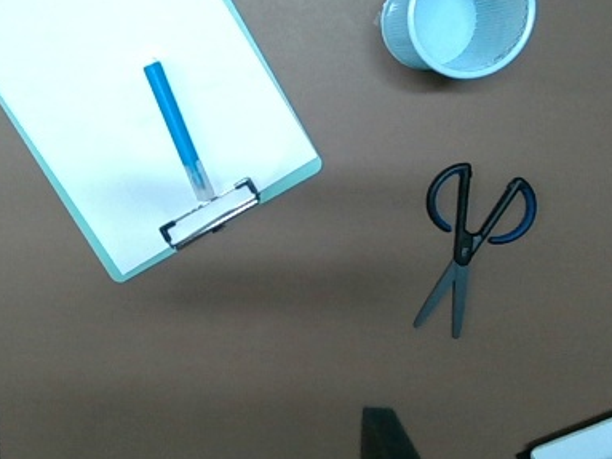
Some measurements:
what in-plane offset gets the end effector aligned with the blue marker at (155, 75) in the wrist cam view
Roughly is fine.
5 centimetres to the left; 12 centimetres up

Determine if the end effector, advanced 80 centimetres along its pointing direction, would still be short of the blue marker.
no

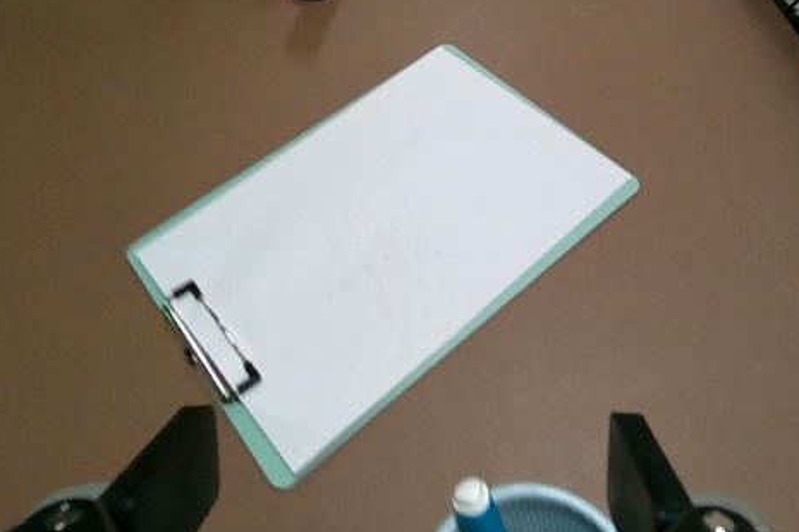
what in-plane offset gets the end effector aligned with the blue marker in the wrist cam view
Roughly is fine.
2 centimetres to the right; 8 centimetres down

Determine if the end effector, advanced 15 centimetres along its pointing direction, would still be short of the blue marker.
no

